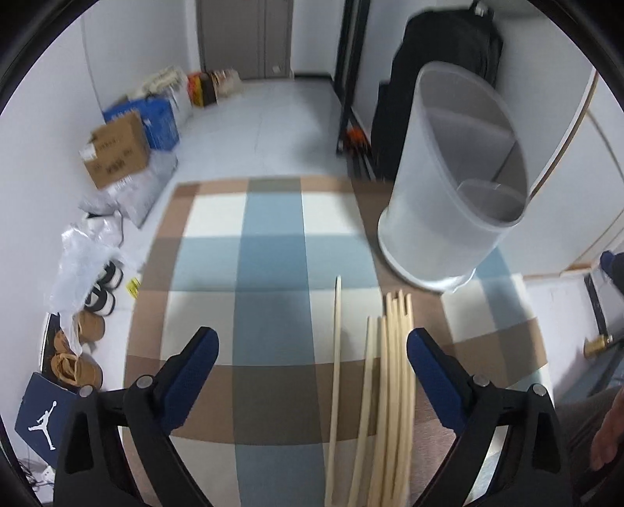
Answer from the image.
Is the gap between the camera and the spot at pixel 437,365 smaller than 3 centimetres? no
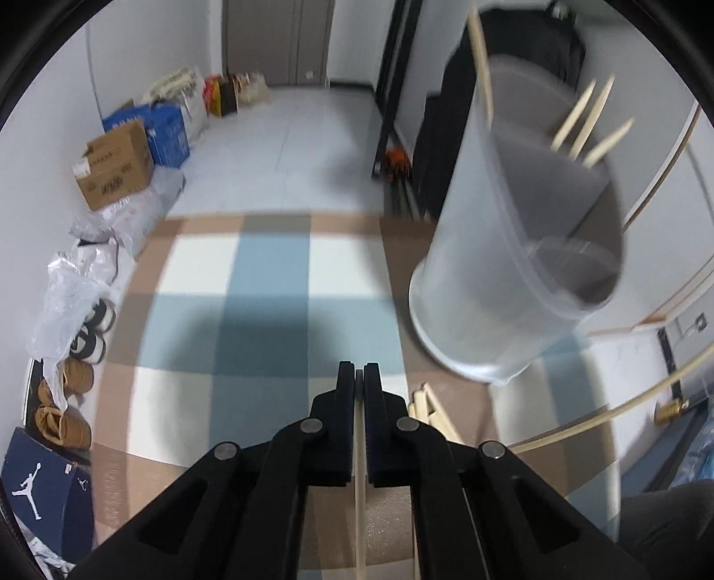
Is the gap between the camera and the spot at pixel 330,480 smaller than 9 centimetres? yes
